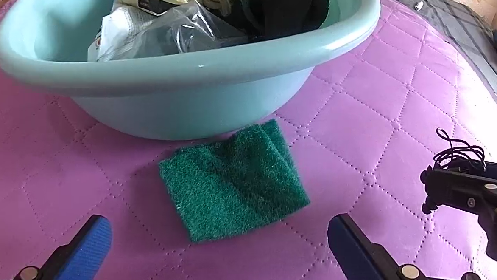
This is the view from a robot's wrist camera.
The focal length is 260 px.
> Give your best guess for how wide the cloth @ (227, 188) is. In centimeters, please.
7.2 cm wide.
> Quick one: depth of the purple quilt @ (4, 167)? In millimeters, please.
164 mm or so.
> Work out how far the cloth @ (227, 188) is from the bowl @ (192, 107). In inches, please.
Somewhere around 2.2 in.
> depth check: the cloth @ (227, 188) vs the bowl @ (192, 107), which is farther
I think the cloth.
